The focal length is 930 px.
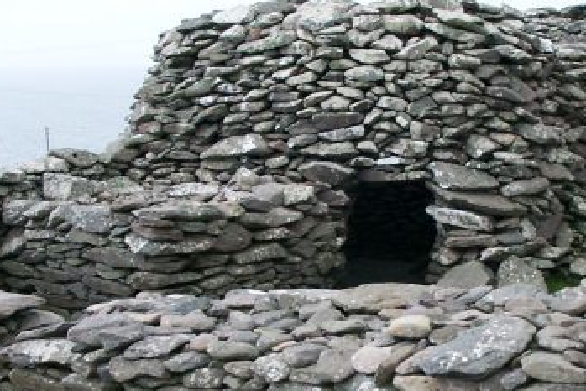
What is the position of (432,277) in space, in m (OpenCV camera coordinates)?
(1.69, 1.00, 11.12)

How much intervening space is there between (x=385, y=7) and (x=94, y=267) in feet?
16.6

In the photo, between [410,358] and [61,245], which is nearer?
[410,358]

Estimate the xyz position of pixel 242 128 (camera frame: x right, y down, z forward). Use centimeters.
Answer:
(-67, -91, 1278)

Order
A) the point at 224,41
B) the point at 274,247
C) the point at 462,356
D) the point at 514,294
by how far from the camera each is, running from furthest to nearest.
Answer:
the point at 224,41, the point at 274,247, the point at 514,294, the point at 462,356

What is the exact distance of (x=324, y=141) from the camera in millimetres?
12023

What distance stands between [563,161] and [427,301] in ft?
18.2

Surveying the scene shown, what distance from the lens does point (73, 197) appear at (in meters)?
12.3

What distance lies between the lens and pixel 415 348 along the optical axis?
6.16 metres

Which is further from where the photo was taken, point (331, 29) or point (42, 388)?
point (331, 29)

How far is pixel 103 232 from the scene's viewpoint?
11.0 meters

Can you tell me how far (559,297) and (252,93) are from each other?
6879 millimetres

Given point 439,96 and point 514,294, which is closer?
point 514,294

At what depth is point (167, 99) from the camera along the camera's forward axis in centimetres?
1352

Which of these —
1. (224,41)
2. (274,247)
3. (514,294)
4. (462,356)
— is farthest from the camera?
(224,41)

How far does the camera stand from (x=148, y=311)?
25.8 feet

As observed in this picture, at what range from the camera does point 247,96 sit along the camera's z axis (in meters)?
12.7

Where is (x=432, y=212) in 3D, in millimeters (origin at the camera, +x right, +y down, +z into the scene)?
(1713, 205, 11301)

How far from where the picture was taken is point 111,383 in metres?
7.36

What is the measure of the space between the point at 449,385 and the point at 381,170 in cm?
620

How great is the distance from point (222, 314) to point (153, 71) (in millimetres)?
7194

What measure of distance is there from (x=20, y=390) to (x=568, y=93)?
8.45 m

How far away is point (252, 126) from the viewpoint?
12645 mm
